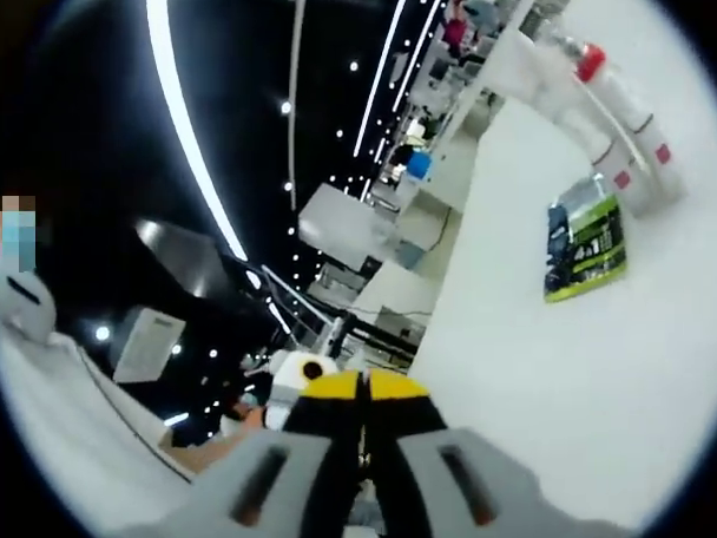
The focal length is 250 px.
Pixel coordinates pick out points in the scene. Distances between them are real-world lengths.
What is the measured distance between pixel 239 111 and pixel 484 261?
2768mm

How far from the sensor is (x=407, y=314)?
196.5 centimetres

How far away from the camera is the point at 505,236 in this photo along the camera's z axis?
1.230 feet

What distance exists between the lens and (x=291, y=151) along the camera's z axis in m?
3.321

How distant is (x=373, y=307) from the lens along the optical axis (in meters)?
2.028

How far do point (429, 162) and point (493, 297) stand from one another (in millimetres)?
2903

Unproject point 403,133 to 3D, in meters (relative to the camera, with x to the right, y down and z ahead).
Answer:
(0.989, -2.974, 4.802)

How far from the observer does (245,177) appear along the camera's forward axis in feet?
9.361

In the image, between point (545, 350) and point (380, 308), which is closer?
point (545, 350)

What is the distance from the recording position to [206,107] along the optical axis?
161.9 cm

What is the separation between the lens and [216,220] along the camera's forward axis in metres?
2.365

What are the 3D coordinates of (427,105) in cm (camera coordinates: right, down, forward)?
(150.7, -360.4, 443.6)

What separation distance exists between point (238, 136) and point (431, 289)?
2620mm

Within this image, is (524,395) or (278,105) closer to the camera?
(524,395)

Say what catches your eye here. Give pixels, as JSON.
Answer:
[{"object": "table", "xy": [576, 407]}]

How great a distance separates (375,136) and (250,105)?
3.620 metres

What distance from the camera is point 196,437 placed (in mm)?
3845

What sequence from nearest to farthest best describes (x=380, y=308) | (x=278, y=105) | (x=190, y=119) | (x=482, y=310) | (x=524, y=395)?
(x=524, y=395), (x=482, y=310), (x=190, y=119), (x=380, y=308), (x=278, y=105)
